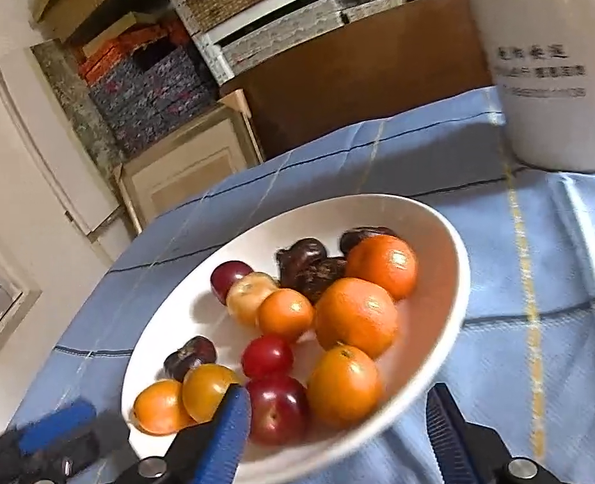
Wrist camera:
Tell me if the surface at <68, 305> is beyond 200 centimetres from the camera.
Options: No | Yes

No

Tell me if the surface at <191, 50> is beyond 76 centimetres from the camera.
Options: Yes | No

Yes

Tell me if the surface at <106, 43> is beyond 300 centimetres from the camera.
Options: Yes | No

No

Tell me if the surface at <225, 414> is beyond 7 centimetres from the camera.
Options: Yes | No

Yes

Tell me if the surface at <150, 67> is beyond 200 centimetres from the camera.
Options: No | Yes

No

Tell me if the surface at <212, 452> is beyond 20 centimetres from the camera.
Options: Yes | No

No

